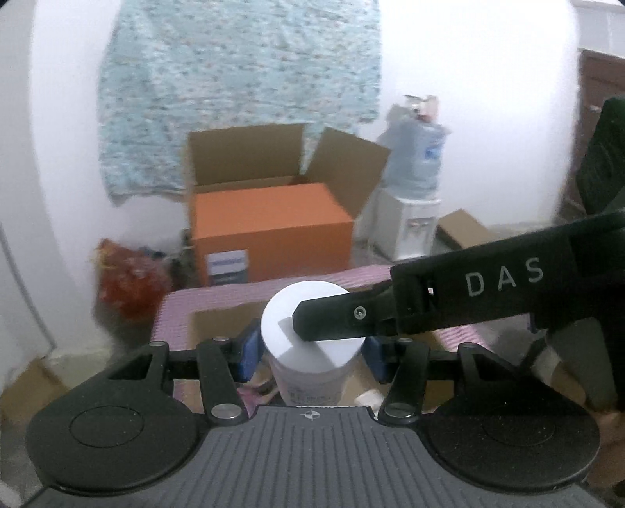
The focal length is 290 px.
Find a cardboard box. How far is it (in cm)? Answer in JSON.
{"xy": [261, 221], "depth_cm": 70.4}
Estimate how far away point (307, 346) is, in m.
0.12
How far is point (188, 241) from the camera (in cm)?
131.1
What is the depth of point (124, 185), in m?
1.12
